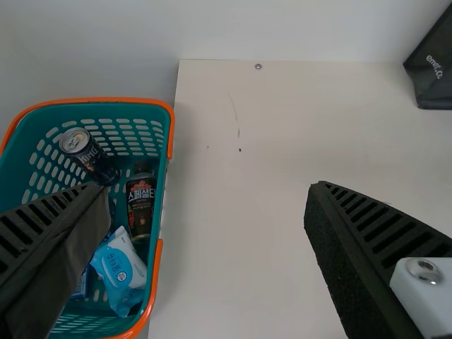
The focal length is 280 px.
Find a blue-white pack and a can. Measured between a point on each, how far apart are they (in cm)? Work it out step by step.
Blue-white pack: at (122, 270), depth: about 48.2 cm
Can: at (90, 157), depth: about 50.6 cm
Difference in the image plane: about 21.2 cm
Depth difference = 50.6 - 48.2 = 2.4 cm
Distance = sqrt(difference in the image plane^2 + depth difference^2) = sqrt(21.2^2 + 2.4^2) = 21.3 cm
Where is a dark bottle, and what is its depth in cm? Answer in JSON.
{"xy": [141, 201], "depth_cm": 52.6}
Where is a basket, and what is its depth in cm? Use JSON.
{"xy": [152, 243], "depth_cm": 36.1}
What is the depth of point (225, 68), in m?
0.58
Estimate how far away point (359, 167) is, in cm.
48.4
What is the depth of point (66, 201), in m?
0.10
